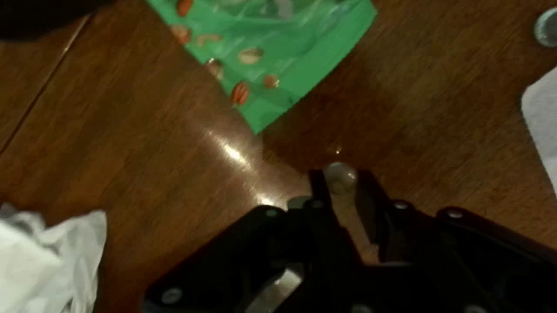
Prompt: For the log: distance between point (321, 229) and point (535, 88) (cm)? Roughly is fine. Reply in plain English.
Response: Going straight from point (321, 229) to point (535, 88) covers 15cm.

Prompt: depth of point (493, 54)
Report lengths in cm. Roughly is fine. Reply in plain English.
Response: From the lens, point (493, 54) is about 17cm away.

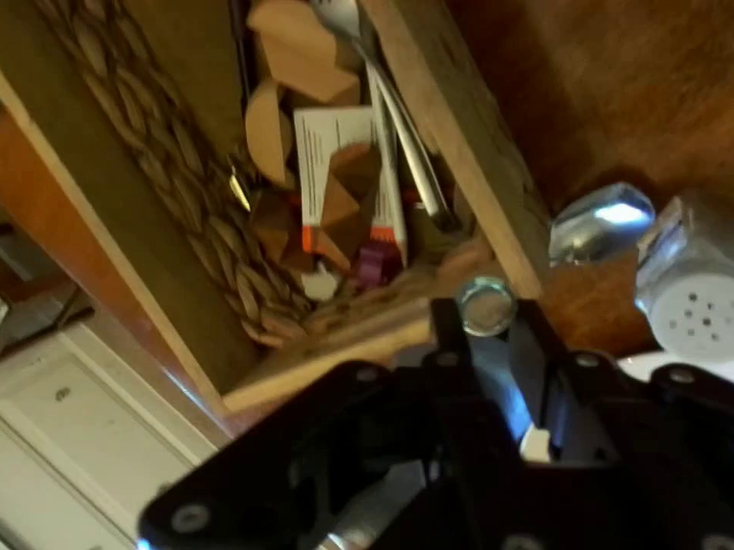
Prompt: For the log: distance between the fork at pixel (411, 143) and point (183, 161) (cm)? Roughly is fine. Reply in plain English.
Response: Going straight from the fork at pixel (411, 143) to point (183, 161) covers 14cm.

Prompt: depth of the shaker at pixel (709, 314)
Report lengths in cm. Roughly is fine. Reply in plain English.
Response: From the lens, the shaker at pixel (709, 314) is about 21cm away.

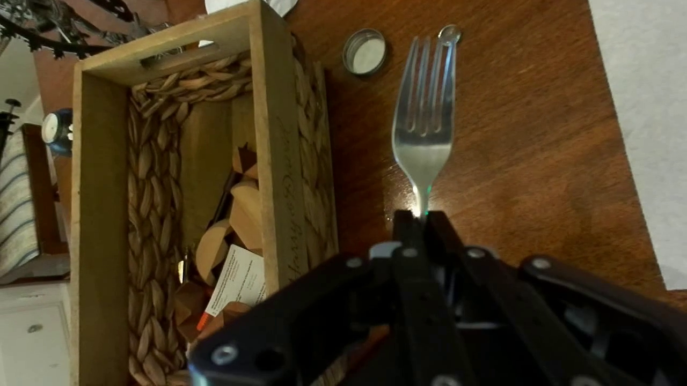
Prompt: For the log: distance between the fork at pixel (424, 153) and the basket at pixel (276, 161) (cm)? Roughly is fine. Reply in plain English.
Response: Going straight from the fork at pixel (424, 153) to the basket at pixel (276, 161) covers 13cm.

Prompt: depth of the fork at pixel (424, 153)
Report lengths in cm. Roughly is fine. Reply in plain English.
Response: From the lens, the fork at pixel (424, 153) is about 17cm away.

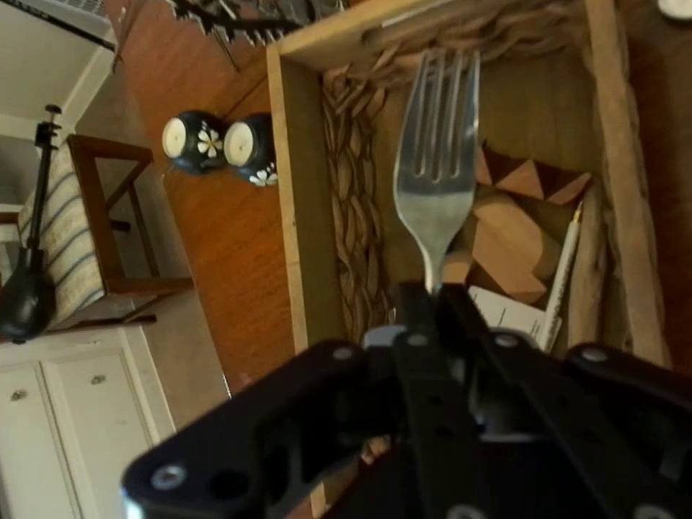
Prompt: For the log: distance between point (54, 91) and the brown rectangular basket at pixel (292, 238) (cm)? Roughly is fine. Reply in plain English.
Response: Going straight from point (54, 91) to the brown rectangular basket at pixel (292, 238) covers 229cm.

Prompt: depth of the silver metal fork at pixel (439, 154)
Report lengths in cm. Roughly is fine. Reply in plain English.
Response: From the lens, the silver metal fork at pixel (439, 154) is about 17cm away.

